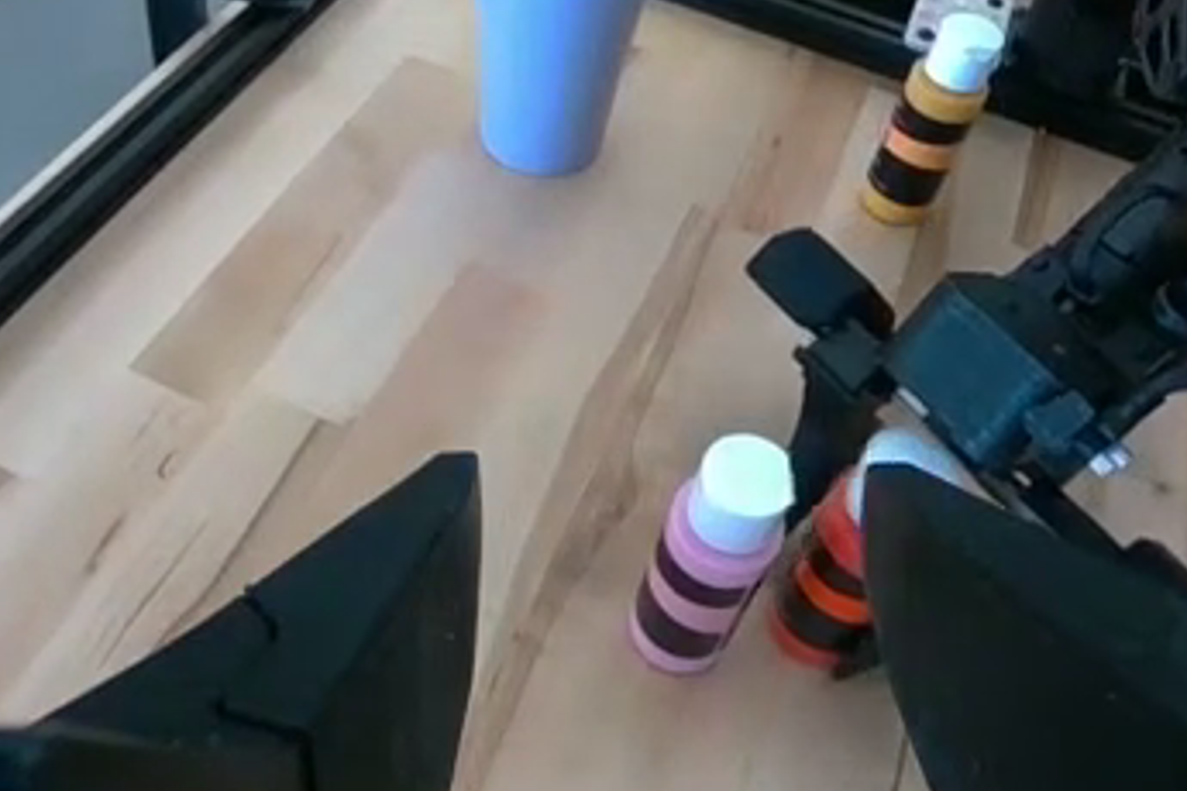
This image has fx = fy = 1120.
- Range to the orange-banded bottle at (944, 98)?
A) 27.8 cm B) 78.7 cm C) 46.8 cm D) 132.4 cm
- C
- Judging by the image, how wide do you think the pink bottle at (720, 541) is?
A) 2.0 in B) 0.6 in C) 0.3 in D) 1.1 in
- D
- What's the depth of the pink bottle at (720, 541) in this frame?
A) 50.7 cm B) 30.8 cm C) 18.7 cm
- B
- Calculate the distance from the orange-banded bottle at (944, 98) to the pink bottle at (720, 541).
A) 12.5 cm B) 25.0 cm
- B
